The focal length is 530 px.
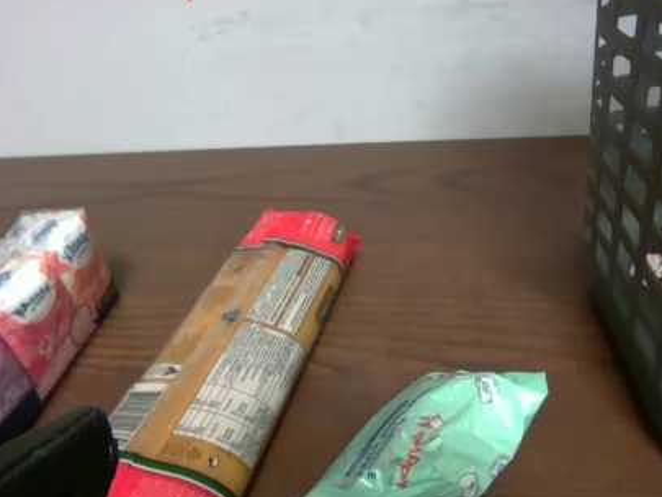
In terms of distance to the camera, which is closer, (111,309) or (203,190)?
(111,309)

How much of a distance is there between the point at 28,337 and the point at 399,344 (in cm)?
21.9

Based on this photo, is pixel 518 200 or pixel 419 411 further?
pixel 518 200

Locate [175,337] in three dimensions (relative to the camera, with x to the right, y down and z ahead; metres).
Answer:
(-0.094, 0.055, 0.331)

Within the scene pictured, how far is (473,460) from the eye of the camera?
229 mm

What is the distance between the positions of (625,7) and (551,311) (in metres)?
0.20

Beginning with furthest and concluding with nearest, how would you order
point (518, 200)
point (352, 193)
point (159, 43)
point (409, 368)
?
point (159, 43), point (352, 193), point (518, 200), point (409, 368)

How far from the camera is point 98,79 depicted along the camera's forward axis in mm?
603

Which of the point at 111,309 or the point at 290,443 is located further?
the point at 111,309

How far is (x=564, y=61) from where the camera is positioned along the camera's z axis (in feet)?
1.77

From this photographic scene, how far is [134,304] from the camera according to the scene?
405mm

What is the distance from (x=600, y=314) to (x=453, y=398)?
16.3 centimetres

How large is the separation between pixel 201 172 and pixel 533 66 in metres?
0.37

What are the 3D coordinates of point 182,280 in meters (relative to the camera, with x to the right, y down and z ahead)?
(-0.116, 0.025, 0.425)

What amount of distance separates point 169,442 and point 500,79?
1.582ft

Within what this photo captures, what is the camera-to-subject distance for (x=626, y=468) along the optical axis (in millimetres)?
254

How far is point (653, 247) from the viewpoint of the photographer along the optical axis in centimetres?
23.9

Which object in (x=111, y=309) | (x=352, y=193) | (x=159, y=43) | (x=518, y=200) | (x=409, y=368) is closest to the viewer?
(x=409, y=368)

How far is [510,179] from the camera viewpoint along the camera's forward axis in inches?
20.24

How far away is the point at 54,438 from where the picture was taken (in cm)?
8.2

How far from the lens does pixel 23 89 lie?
61.9cm

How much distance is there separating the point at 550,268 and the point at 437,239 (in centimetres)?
9.4

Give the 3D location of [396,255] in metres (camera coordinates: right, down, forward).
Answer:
(0.053, 0.006, 0.424)
